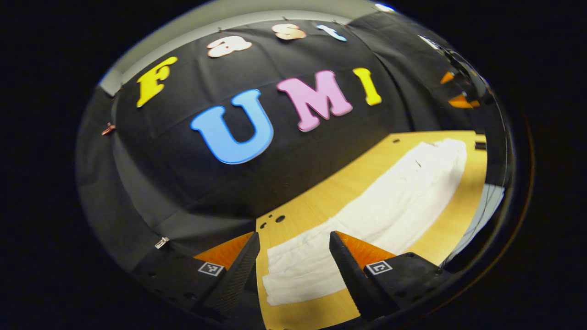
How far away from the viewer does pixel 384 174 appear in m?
0.56

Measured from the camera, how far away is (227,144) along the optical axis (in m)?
0.57

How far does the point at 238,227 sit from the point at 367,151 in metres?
0.90

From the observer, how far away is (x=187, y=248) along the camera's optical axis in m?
0.48

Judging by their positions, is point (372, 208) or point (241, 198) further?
point (241, 198)

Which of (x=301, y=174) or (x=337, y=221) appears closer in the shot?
(x=337, y=221)

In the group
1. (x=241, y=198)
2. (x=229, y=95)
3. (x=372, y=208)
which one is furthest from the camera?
(x=241, y=198)

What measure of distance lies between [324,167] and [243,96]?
56.7cm

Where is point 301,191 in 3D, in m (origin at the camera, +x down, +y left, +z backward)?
(0.145, -0.046, -0.769)

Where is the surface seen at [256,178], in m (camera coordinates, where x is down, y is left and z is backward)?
(0.059, 0.170, -0.662)

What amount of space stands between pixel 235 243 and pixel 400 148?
94.3 centimetres

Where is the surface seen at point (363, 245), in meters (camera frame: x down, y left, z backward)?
(0.073, -0.058, -0.095)

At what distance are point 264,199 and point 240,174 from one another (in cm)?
18.6

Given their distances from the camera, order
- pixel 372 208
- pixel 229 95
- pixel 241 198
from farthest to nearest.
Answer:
1. pixel 241 198
2. pixel 229 95
3. pixel 372 208

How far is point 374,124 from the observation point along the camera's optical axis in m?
0.79

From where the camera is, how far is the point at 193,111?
491 millimetres

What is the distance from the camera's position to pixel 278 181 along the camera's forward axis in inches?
27.58

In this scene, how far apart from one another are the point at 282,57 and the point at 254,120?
0.44m

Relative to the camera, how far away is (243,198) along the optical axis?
2.190 feet

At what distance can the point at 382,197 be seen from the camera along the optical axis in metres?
0.42

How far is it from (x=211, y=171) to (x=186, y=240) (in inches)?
17.31

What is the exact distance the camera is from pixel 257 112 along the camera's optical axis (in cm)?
57.8

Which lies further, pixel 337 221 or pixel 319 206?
pixel 319 206
